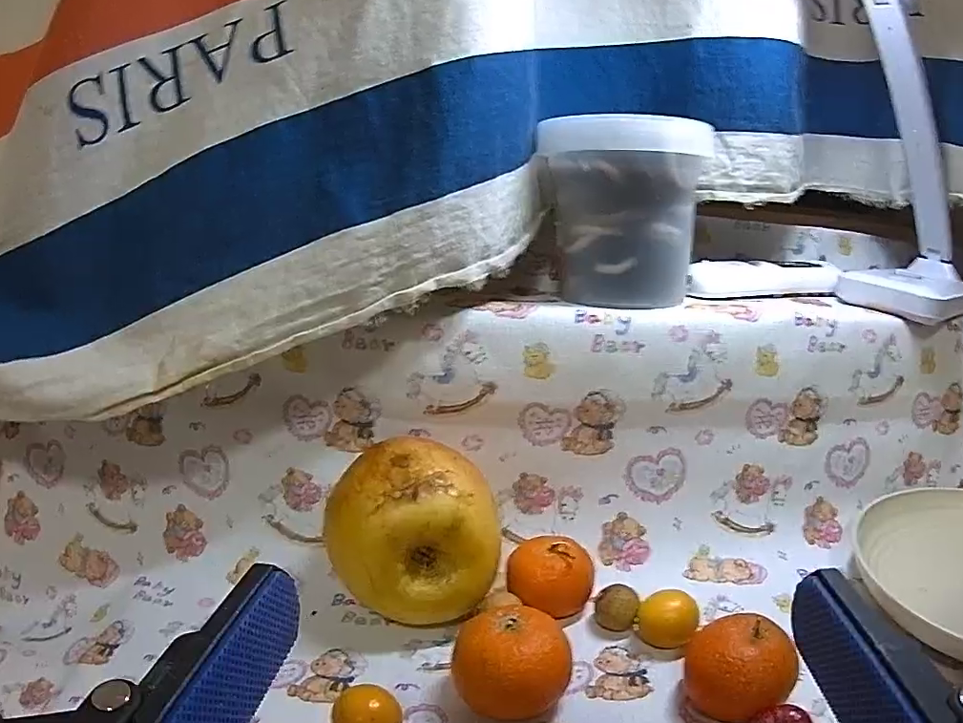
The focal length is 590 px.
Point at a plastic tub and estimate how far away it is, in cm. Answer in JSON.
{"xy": [620, 174], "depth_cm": 29.5}
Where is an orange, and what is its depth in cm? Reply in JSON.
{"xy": [509, 665], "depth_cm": 20.5}
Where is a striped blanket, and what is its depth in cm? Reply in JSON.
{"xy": [218, 57], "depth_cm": 22.0}
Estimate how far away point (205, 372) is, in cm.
24.5
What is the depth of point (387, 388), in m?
0.31
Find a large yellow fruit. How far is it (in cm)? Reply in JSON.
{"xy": [413, 527], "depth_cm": 24.4}
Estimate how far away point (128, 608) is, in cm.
25.4
